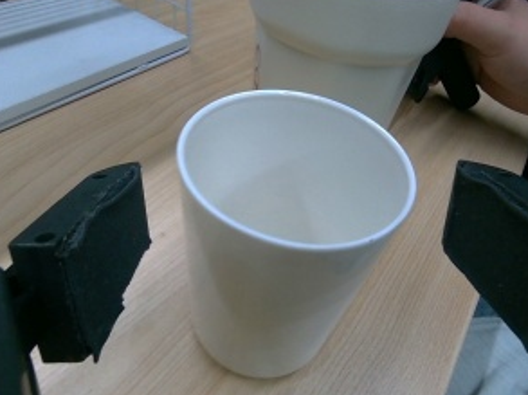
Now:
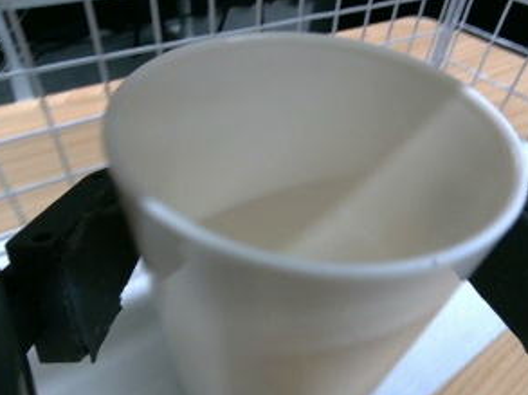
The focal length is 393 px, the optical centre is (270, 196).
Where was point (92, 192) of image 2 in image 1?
on the gripper
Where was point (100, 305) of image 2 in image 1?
on the gripper
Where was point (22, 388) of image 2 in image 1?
on the gripper
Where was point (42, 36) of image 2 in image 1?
out of view
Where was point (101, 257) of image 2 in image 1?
on the gripper
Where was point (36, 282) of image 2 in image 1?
on the gripper
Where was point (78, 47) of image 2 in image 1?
out of view
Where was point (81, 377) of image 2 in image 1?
out of view
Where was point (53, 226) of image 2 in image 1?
on the gripper
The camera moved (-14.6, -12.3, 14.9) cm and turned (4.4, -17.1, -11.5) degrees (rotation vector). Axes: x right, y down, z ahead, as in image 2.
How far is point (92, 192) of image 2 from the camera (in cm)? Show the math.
In image 1: it moves with the camera, so can't triangulate
Depth ~ 8.4 cm
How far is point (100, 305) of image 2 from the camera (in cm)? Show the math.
In image 1: it moves with the camera, so can't triangulate
Depth ~ 7.9 cm
